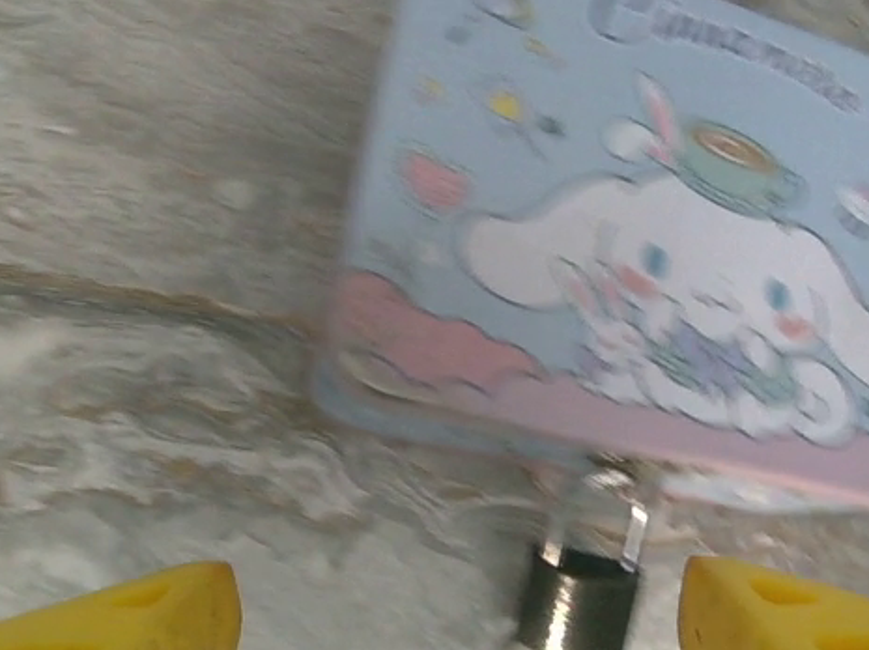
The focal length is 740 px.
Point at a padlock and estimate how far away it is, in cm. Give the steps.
Pixel: (576, 609)
Edges: (529, 573), (637, 599)
Apparent size = √((637 − 529)² + (599 − 573)²) = 111 px
Real size ≈ 3.0 cm
Depth = focal length × real size / apparent size = 740 × 3.0 / 111 = 20.0 cm
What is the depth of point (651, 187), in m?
0.180
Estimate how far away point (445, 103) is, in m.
0.170
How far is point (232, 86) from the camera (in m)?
0.237
